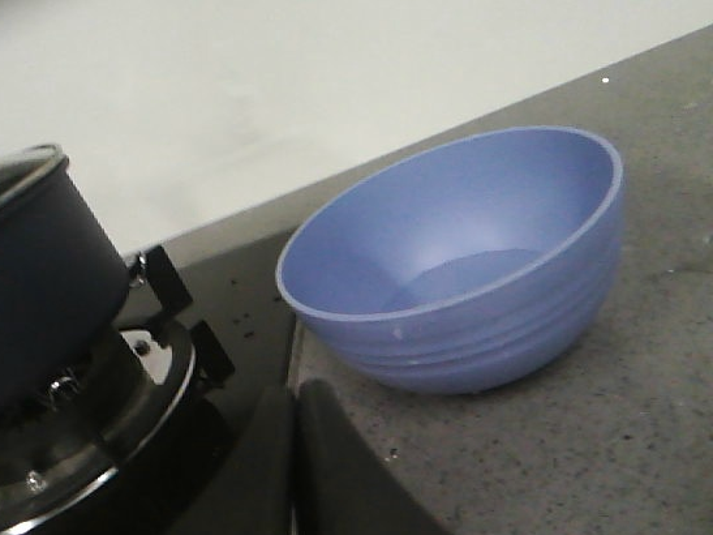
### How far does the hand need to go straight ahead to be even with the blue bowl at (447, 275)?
21.8 cm.

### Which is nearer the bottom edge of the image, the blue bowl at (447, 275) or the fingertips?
The fingertips.

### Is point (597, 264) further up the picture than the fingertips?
Yes.

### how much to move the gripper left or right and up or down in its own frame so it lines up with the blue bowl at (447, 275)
Right by 8.1 cm, then down by 5.9 cm.

